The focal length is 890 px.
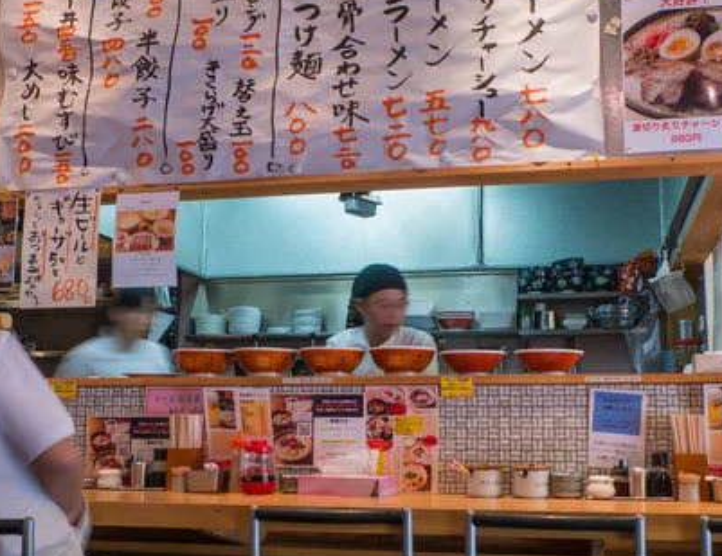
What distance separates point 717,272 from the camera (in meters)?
5.79

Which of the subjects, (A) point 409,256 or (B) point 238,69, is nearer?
(B) point 238,69

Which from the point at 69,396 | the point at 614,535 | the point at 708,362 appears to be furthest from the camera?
the point at 69,396

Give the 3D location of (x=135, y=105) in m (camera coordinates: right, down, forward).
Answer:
(-0.82, -0.63, 3.35)

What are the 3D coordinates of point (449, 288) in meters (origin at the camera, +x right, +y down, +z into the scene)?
(0.65, 0.08, 6.57)

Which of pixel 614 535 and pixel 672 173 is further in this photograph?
pixel 672 173

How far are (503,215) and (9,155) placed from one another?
154 inches

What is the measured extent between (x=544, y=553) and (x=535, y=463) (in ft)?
1.32

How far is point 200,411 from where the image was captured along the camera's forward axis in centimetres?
307

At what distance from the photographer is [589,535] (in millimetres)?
2053

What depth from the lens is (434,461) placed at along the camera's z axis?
2818 millimetres

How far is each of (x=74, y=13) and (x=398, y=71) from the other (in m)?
1.32

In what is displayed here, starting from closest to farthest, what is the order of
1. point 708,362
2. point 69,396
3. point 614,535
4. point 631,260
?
point 614,535 < point 708,362 < point 69,396 < point 631,260

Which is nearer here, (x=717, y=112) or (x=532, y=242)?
(x=717, y=112)

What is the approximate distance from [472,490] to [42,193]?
195cm

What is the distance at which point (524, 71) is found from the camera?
9.63 ft

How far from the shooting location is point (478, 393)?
9.31 feet

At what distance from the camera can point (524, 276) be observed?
241 inches

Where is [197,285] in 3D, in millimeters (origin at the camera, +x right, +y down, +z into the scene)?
(-1241, 57, 6879)

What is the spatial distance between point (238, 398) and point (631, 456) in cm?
130

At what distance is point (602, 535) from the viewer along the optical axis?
205 cm

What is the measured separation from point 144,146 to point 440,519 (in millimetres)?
1828

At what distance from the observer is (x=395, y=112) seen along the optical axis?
3053 mm
